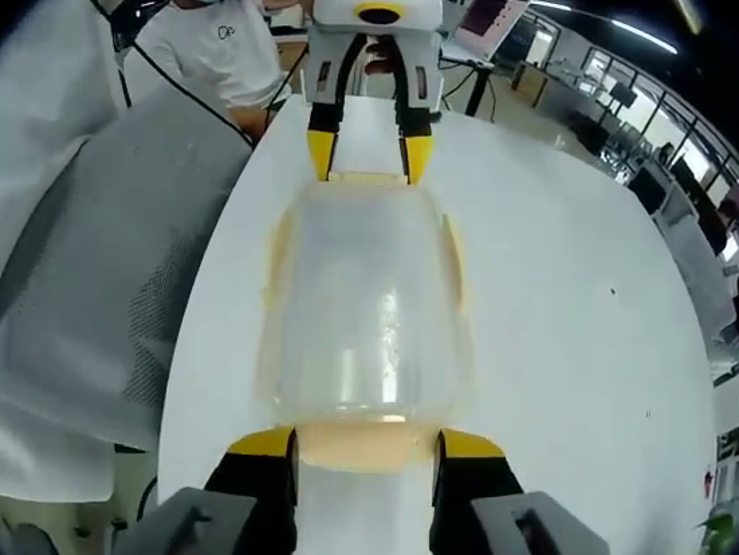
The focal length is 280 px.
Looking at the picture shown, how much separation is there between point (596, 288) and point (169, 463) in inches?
22.63

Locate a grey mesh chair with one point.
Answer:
[98,272]

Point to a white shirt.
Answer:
[219,51]

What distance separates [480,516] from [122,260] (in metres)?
0.306

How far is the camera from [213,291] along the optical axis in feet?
0.829

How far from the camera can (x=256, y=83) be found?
0.643m

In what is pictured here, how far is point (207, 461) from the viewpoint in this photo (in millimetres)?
166

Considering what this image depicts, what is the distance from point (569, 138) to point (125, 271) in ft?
15.468

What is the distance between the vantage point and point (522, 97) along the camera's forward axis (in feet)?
11.207

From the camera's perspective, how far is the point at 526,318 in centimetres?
28.7

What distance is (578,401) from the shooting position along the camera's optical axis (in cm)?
23.6

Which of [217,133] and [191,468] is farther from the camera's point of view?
[217,133]

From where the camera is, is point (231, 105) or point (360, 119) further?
point (231, 105)

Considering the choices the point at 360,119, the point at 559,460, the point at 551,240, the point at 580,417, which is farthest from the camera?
the point at 360,119

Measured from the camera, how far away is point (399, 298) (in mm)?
199

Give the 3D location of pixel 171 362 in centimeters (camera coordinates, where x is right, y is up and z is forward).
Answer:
(-19.9, -8.3, 22.3)

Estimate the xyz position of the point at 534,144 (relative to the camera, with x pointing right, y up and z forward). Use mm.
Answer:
(436, 359, 595)

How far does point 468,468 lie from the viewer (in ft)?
0.230

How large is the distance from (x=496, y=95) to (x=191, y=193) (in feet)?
14.654
